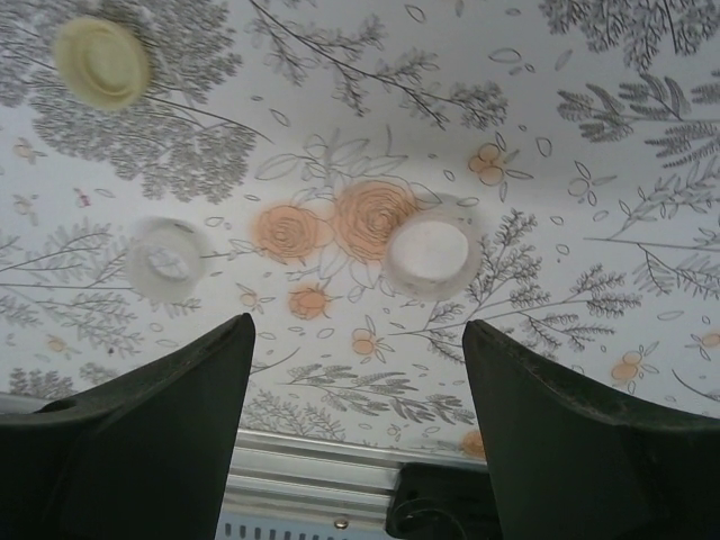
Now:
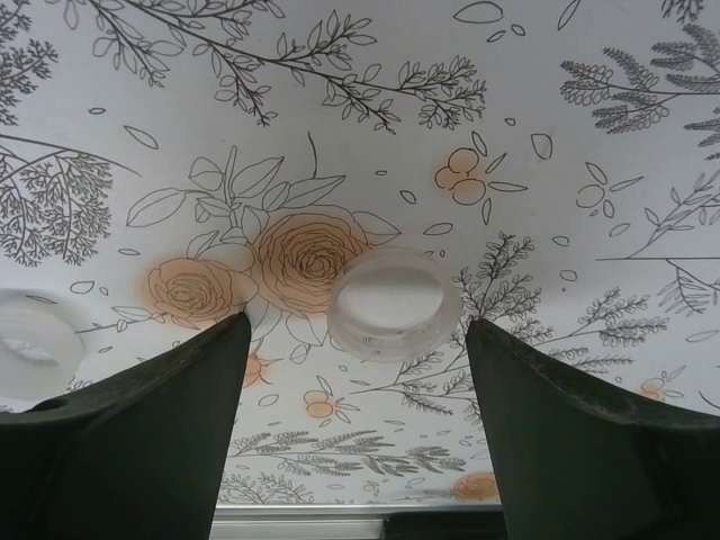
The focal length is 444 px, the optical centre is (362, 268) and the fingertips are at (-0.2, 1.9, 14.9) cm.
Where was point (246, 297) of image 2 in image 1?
[325, 242]
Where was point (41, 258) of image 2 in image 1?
[193, 196]
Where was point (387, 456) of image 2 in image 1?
[411, 400]
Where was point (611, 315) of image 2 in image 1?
[596, 287]
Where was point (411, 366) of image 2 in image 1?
[438, 314]
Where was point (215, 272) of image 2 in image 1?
[307, 219]
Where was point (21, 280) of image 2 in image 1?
[175, 212]
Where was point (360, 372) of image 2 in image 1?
[399, 316]
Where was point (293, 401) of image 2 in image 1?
[344, 336]
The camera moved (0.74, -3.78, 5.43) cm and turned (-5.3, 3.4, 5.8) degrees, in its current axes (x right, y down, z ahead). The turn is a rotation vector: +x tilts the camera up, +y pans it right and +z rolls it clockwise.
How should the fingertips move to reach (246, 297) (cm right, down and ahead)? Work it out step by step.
In image 1: (325, 242)
Lens distortion: small
Corrected for the turn = (325, 242) rotated by (5.3, -3.4, -5.8) degrees = (293, 205)
Parallax in y = 205 - 297 = -92 px
Pixels from centre = 205 - 268 = -63 px
Depth = (focal length · move down - pixels from centre · move ahead) / parallax = (444 · (-3.78) - (-63) · 5.43) / (-92) = (-1678.32 - (-342.09)) / (-92) = -1336.23 / (-92) = 14.5 cm
Right of the camera = (x - centre x) · depth / focal length = (246 - 362) · 14.5 / 444 = -3.8 cm
Down from the camera = (y - centre y) · depth / focal length = (297 - 268) · 14.5 / 444 = 0.9 cm
Offset = (right, down, depth) - fingertips = (-3.8, 0.9, 14.5) - (-0.2, 1.9, 14.9) = (-3.6, -1.0, -0.4) cm
Would the fingertips close on that exact spot? maybe
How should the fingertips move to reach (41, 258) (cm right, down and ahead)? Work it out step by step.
In image 1: (193, 196)
Lens distortion: small
Corrected for the turn = (193, 196) rotated by (5.3, -3.4, -5.8) degrees = (150, 170)
Parallax in x = 150 - 41 = 109 px
Pixels from centre = 150 - 362 = -212 px
Depth = (focal length · move right - pixels from centre · move ahead) / parallax = (444 · 0.74 - (-212) · 5.43) / 109 = (328.56 - (-1151.16)) / 109 = 1479.72 / 109 = 13.6 cm
Right of the camera ≈ -10.0 cm
Down from the camera ≈ -0.3 cm
Offset = (right, down, depth) - fingertips = (-10.0, -0.3, 13.6) - (-0.2, 1.9, 14.9) = (-9.8, -2.2, -1.3) cm
Would the fingertips close on that exact spot? no
